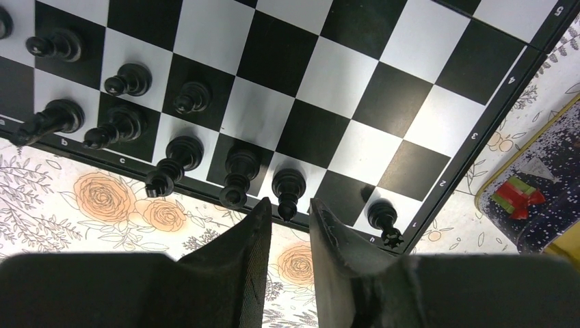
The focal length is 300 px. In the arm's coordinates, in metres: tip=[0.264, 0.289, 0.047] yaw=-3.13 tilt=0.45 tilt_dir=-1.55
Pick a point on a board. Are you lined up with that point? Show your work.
Board: at (365, 87)
Where the gripper would land: (291, 191)
Gap right in the image ~ 0.038 m
Gap up in the image ~ 0.054 m
Image right, in the arm's axes = (cos(yaw), sin(yaw)) = (cos(-3.13), sin(-3.13)) = (-1.000, -0.012)
Image up, in the arm's axes = (-sin(yaw), cos(yaw)) = (0.012, -1.000)
Move = gap right * image right + gap up * image up = 0.038 * (-1.000, -0.012) + 0.054 * (0.012, -1.000) = (-0.037, -0.054) m
Target = tip + move = (0.264, 0.289) + (-0.037, -0.054) = (0.227, 0.235) m
Length of the move = sqrt((-0.037)**2 + (-0.054)**2) = 0.065 m
Lined up (within 0.02 m)? 0.065 >= 0.02, so no
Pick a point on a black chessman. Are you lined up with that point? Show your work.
Black chessman: at (184, 150)
Where the gripper would land: (291, 191)
Gap right in the image ~ -0.055 m
Gap up in the image ~ 0.024 m
Image right, in the arm's axes = (cos(yaw), sin(yaw)) = (cos(-3.13), sin(-3.13)) = (-1.000, -0.012)
Image up, in the arm's axes = (-sin(yaw), cos(yaw)) = (0.012, -1.000)
Move = gap right * image right + gap up * image up = -0.055 * (-1.000, -0.012) + 0.024 * (0.012, -1.000) = (0.055, -0.023) m
Target = tip + move = (0.264, 0.289) + (0.055, -0.023) = (0.319, 0.266) m
Length of the move = sqrt(0.055**2 + (-0.023)**2) = 0.060 m
Lined up (within 0.02 m)? 0.060 >= 0.02, so no
